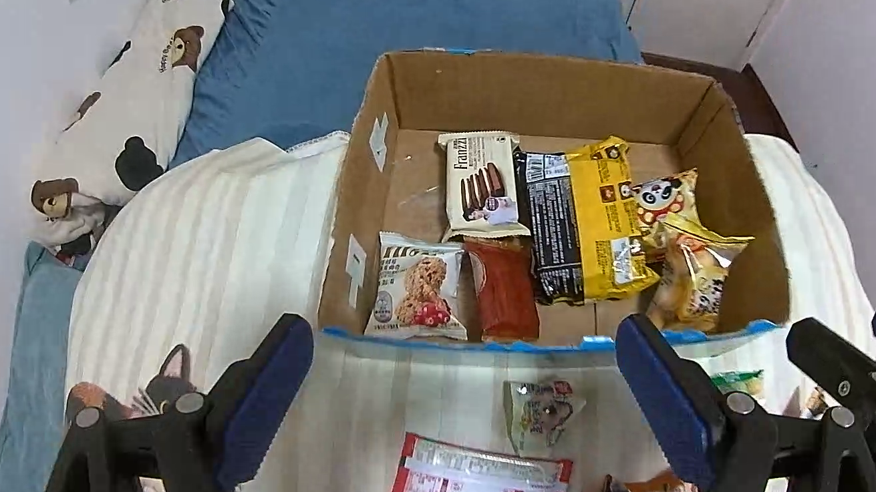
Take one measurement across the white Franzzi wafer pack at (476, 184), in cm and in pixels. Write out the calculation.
Actual size ~ 6.0 cm
Edges: (446, 187), (515, 182)
Apparent size = sqrt((515 - 446)**2 + (187 - 182)**2) = 69 px
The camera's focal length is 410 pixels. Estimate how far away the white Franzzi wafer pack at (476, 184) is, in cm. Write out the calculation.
Distance = focal length * actual size / apparent size = 410 * 6.0 / 69 = 35.7 cm
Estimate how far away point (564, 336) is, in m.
0.305
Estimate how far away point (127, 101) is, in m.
0.686
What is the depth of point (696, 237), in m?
0.283
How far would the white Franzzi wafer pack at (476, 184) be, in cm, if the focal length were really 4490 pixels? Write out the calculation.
Distance = focal length * actual size / apparent size = 4490 * 6.0 / 69 = 390.4 cm
